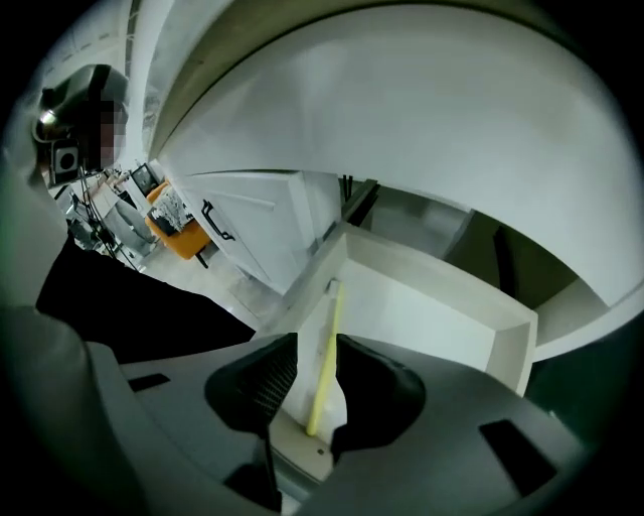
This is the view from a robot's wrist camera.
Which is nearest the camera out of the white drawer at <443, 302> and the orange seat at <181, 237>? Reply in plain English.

the white drawer

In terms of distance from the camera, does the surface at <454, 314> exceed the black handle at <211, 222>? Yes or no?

No.

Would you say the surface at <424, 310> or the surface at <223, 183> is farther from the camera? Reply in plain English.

the surface at <223, 183>

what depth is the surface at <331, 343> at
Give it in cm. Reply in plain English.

Roughly 16.8 cm.

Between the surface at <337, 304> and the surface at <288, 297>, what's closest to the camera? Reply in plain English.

Should be the surface at <288, 297>.

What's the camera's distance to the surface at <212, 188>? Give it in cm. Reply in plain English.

I'd say 22.0 cm.

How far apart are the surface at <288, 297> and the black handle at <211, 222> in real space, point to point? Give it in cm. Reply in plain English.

Straight line: 31.1 cm.

